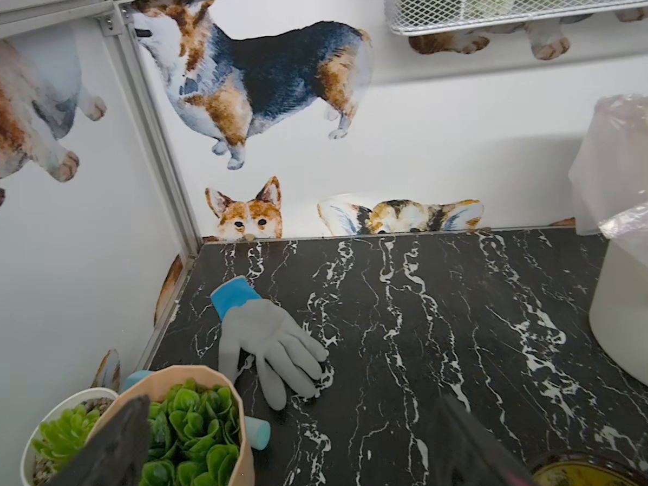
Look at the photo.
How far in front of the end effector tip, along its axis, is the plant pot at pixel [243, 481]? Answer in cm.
Around 9.9 cm.
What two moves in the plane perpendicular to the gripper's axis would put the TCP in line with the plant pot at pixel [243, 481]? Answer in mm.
Left by 38 mm / down by 209 mm.
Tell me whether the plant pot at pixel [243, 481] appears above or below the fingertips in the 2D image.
Below.
